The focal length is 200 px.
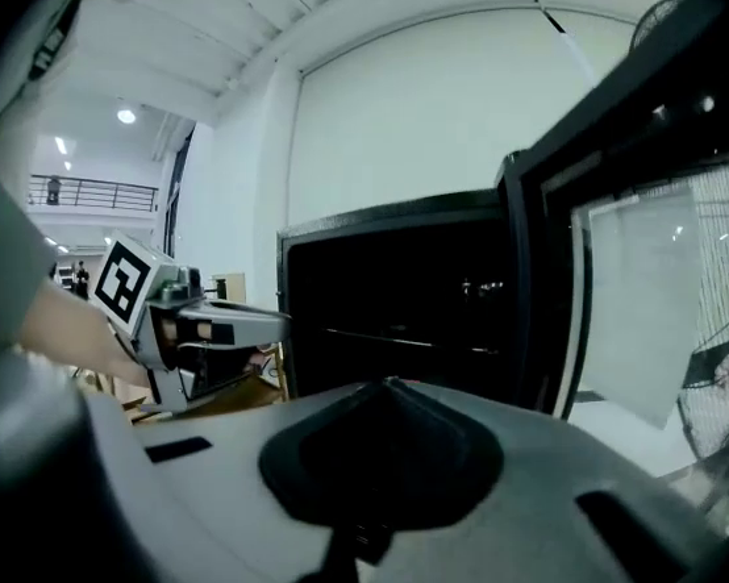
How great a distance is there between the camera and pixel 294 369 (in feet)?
1.095

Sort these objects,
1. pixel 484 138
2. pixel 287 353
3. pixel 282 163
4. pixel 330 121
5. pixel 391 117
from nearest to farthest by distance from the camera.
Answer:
pixel 287 353 < pixel 484 138 < pixel 391 117 < pixel 330 121 < pixel 282 163

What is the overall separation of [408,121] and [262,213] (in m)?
0.924

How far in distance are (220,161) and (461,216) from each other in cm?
205.1

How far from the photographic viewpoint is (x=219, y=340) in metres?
0.146

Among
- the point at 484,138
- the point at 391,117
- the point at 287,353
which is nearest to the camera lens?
the point at 287,353

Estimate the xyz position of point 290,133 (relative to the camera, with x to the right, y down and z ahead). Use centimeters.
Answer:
(-54.2, -108.7, 113.0)

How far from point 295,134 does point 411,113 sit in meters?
0.846

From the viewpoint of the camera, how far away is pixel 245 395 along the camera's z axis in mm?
809

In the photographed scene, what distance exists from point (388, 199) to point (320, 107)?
0.908 m

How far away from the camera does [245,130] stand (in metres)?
1.112

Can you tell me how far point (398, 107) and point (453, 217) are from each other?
0.996 metres

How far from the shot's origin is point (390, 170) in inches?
31.51

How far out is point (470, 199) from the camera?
0.171 metres

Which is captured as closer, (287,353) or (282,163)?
(287,353)

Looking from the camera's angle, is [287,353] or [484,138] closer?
[287,353]

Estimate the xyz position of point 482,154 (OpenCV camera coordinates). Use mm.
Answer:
(446, -533, 594)

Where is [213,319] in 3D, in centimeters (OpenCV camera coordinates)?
(-12.2, 2.3, 14.2)

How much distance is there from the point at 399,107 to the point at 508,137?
53.7 cm

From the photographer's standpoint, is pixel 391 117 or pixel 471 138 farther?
pixel 391 117

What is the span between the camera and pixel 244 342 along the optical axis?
154mm

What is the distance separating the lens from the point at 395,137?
30.26 inches

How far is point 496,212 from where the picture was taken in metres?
0.159
